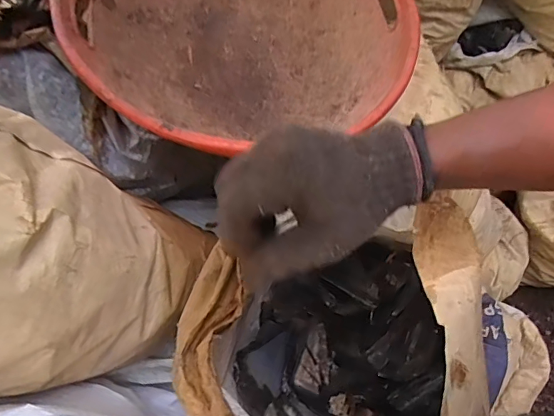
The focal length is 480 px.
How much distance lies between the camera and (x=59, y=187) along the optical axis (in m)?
0.475

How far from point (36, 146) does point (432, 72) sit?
0.480 metres

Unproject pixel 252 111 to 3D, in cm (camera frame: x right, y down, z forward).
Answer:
(-2.6, -12.5, 67.9)

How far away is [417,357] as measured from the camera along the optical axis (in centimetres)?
52.8

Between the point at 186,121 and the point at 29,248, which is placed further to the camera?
the point at 186,121

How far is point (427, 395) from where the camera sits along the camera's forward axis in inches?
18.79

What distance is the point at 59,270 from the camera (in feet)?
1.421

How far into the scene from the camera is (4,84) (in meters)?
0.665

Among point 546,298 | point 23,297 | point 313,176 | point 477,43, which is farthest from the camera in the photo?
point 546,298

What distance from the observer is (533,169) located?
1.094ft

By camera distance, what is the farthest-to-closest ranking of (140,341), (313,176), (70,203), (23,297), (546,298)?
(546,298) > (140,341) > (70,203) > (23,297) > (313,176)

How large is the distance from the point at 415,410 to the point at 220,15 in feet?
1.833

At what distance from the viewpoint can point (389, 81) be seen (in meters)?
0.592

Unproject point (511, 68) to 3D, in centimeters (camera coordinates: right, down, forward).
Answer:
(45.1, -26.2, 89.4)

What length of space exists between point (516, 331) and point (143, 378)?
743mm

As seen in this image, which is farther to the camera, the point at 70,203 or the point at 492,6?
the point at 492,6

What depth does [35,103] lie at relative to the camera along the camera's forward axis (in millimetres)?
650

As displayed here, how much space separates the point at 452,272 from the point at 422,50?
0.369m

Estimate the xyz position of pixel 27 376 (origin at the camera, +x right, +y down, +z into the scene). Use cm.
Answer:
(-20.9, 14.7, 43.3)

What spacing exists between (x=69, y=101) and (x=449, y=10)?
61.4 centimetres

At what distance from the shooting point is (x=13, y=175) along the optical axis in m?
0.426

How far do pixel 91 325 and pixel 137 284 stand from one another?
0.211 ft

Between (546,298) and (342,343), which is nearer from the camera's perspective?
(342,343)
